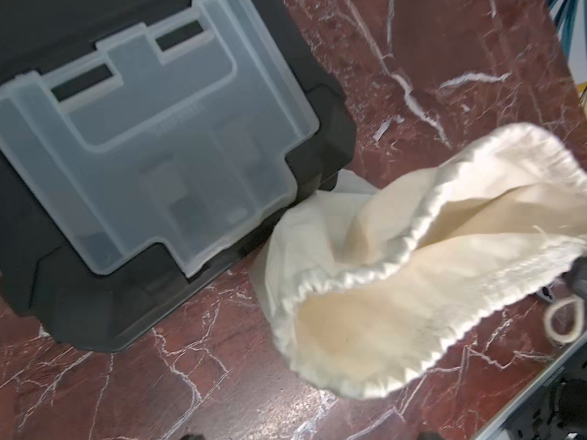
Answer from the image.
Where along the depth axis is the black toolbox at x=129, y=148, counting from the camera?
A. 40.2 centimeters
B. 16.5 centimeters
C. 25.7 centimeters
B
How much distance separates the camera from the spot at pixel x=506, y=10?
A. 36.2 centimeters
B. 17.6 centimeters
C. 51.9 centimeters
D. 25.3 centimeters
C
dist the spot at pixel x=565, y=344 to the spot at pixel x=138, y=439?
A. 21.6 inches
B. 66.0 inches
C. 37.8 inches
A
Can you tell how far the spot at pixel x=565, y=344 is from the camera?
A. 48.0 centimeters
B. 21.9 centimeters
A
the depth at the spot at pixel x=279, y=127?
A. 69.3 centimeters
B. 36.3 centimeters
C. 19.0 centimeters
C
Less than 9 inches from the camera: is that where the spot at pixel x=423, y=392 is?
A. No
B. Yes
A
